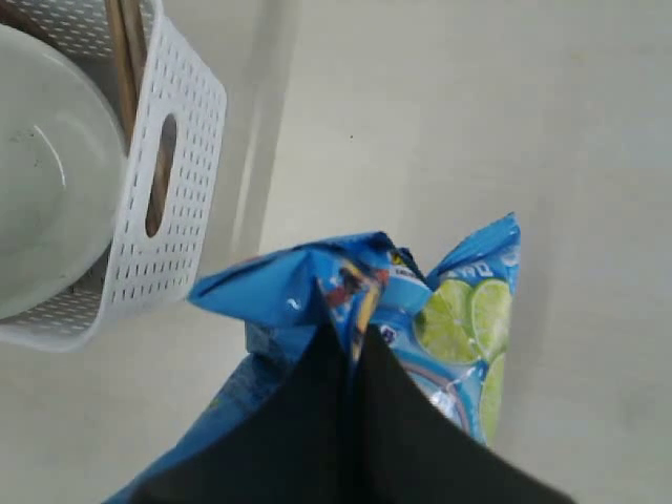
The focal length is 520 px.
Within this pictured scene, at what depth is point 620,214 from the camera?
0.249m

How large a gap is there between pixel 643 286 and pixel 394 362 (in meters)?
0.201

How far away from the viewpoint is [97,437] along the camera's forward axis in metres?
0.287

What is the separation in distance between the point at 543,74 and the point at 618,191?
67mm

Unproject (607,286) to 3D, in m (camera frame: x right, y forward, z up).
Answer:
(0.130, 0.249, -0.026)

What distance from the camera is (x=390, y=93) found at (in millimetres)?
268

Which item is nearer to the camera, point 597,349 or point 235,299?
point 235,299

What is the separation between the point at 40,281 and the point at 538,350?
0.234 metres

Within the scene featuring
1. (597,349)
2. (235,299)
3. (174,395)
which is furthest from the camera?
(174,395)

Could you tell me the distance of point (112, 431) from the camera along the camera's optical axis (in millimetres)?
286

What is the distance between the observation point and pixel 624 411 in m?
0.246

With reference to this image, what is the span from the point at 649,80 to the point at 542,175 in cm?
6.6

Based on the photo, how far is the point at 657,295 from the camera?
24.5 centimetres

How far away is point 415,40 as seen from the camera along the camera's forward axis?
267 millimetres

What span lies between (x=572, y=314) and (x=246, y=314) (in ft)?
0.630

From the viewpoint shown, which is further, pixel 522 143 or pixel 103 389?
pixel 103 389

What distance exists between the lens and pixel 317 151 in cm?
27.2

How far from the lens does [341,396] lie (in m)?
0.086

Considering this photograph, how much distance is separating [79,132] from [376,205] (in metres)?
0.148

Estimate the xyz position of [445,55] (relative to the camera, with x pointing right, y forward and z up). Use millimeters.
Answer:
(56, 264, 90)

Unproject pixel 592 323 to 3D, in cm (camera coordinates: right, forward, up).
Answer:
(12.3, 24.9, -4.4)

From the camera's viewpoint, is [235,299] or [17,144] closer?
[235,299]

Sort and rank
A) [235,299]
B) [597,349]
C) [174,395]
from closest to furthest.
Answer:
[235,299] < [597,349] < [174,395]
